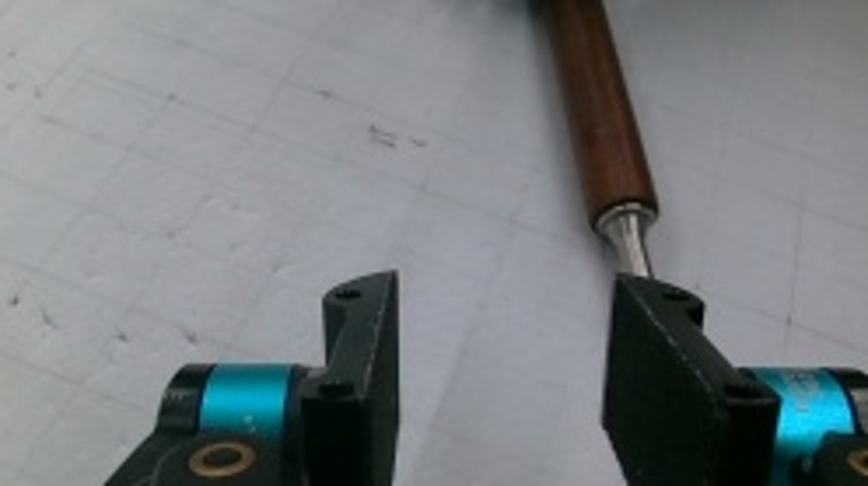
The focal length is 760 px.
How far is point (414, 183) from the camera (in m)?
0.194
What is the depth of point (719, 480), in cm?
7.6
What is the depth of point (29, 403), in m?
0.152
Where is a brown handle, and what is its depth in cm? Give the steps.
Position in the image: (596, 103)
Endpoints: (564, 92), (622, 79)
Size in pixels = √((622 − 564)² + (92 − 79)²) = 59 px
Real size ≈ 1.6 cm
Distance from the camera = focal length × real size / size in pixels = 760 × 1.6 / 59 = 20.6 cm
